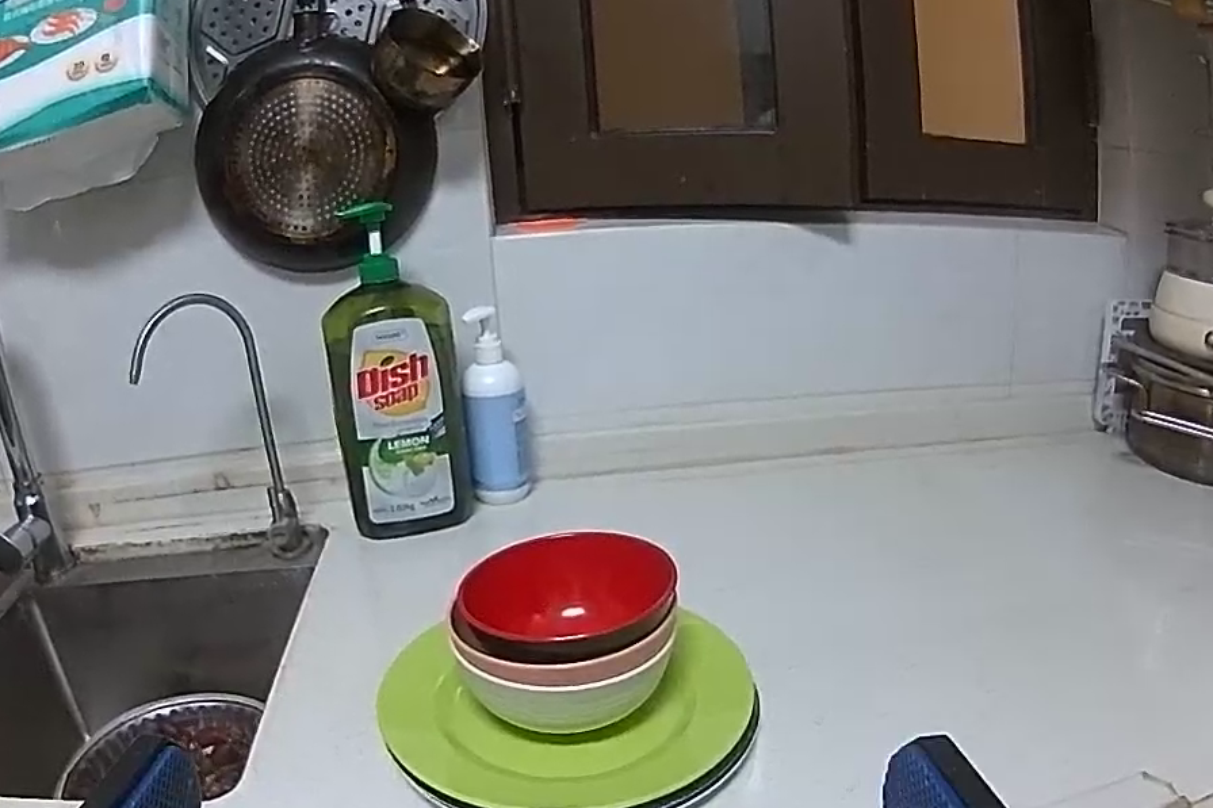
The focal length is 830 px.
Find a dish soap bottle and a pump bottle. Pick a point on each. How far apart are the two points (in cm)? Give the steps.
Dish soap bottle: at (395, 398), depth ≈ 65.1 cm
Pump bottle: at (497, 418), depth ≈ 71.3 cm
Difference across the image ≈ 7.8 cm
Depth difference = 71.3 - 65.1 = 6.2 cm
Straight-line distance = √(difference across the image² + depth difference²) = √(7.8² + 6.2²) = 10.0 cm
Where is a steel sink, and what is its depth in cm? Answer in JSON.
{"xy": [10, 669], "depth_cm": 64.3}
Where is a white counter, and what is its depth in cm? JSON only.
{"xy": [957, 615], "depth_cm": 51.5}
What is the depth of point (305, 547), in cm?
72.3
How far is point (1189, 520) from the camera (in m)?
0.594
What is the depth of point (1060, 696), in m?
0.418
